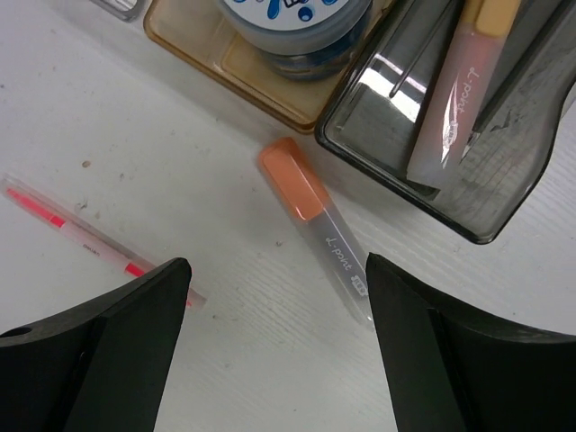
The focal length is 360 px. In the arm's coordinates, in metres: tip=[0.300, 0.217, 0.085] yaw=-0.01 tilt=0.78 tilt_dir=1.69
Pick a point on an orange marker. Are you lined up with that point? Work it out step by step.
Orange marker: at (286, 168)
Going straight down, the gripper lands at: (294, 241)
Error right in the image ≈ -0.001 m
Error up in the image ≈ 0.041 m
Image right, in the arm's axes = (cos(yaw), sin(yaw)) = (cos(-0.01), sin(-0.01)) = (1.000, -0.010)
Image up, in the arm's axes = (-sin(yaw), cos(yaw)) = (0.010, 1.000)
Move = error right * image right + error up * image up = -0.001 * (1.000, -0.010) + 0.041 * (0.010, 1.000) = (-0.001, 0.041) m
Goal = tip + move = (0.300, 0.217) + (-0.001, 0.041) = (0.299, 0.258) m
Distance to move = sqrt((-0.001)^2 + 0.041^2) = 0.041 m
Lined up (within 0.02 m)? 0.041 >= 0.02, so no
